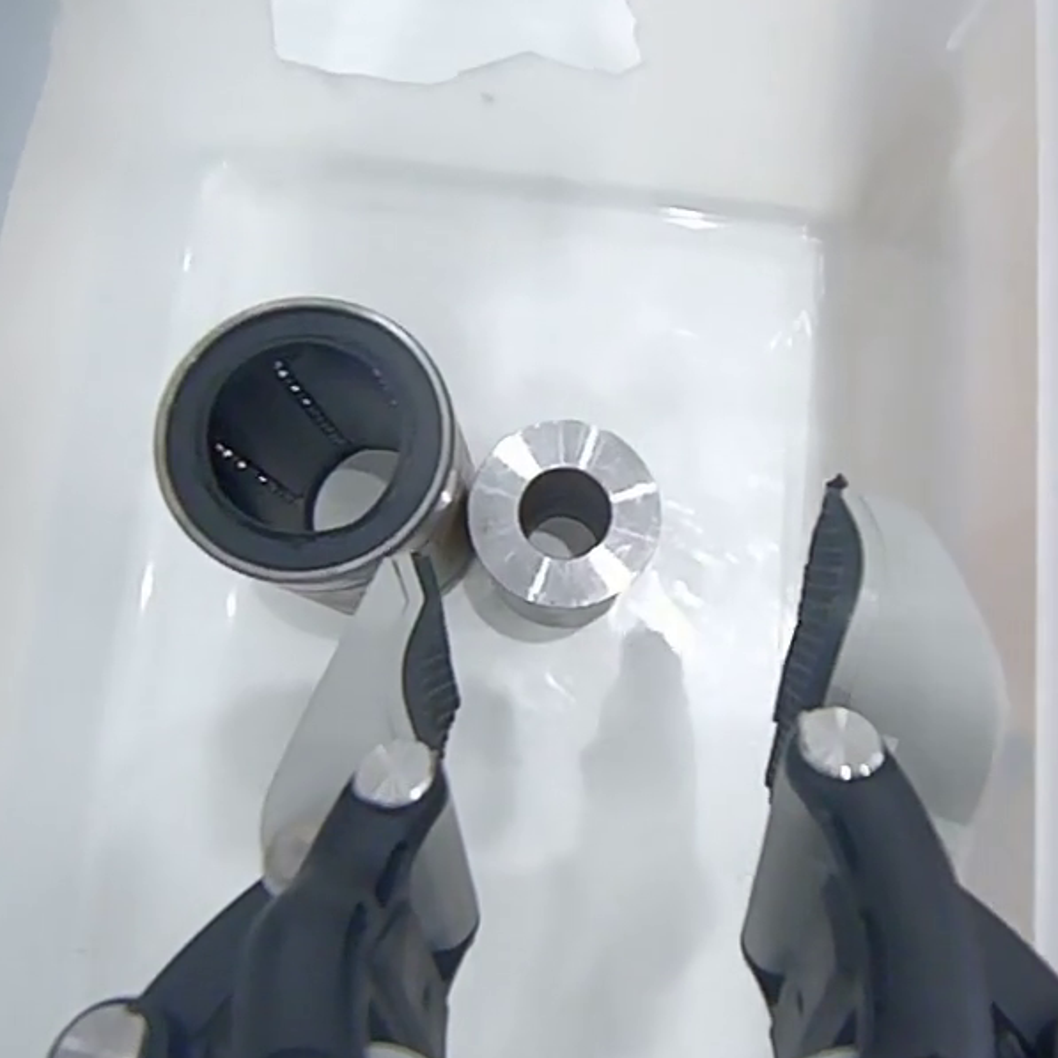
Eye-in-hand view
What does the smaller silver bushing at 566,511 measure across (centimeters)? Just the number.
3.9

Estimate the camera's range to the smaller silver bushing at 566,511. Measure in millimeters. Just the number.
185

